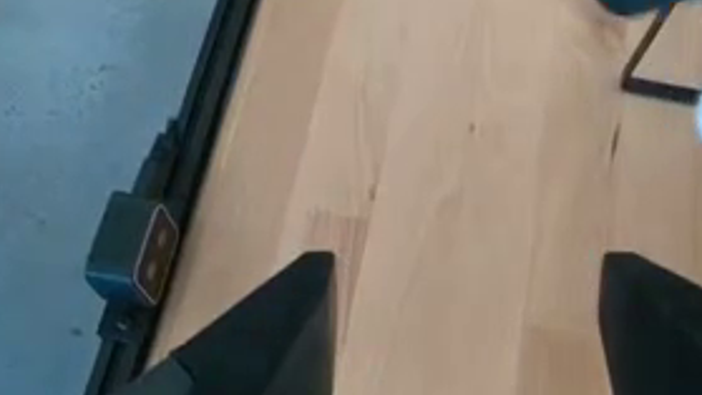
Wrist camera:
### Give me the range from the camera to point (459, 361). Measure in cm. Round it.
44 centimetres.

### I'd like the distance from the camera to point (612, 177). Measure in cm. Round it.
48 centimetres.

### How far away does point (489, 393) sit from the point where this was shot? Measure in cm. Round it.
43 centimetres.

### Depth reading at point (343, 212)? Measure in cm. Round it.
47 centimetres.

